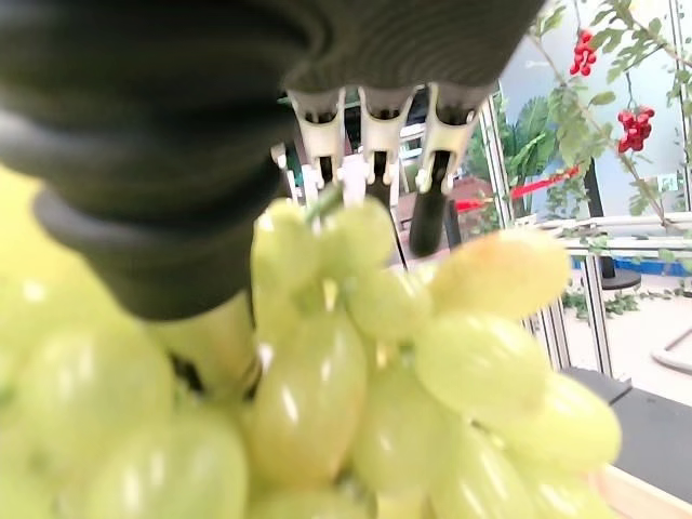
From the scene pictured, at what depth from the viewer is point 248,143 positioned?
0.058 meters

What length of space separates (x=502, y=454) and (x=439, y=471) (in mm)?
21

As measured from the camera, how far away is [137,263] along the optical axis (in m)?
0.063

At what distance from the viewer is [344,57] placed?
70 millimetres

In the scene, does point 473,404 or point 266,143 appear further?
point 473,404

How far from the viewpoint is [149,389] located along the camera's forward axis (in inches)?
3.55

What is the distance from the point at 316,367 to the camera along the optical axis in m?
0.087

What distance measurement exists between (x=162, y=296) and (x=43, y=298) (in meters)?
0.057

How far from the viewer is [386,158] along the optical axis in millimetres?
150

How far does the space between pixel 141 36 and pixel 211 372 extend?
0.077 meters

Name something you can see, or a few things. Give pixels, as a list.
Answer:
- grapes [372, 401]

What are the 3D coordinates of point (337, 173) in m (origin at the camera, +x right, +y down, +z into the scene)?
(0.004, -0.043, 0.144)

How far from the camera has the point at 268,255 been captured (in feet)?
0.359

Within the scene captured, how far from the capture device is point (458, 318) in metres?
0.095

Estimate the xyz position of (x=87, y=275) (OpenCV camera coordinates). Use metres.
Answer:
(-0.071, 0.000, 0.101)

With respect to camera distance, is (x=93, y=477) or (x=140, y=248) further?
(x=93, y=477)

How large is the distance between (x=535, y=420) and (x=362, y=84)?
10.1cm

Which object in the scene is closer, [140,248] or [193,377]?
[140,248]
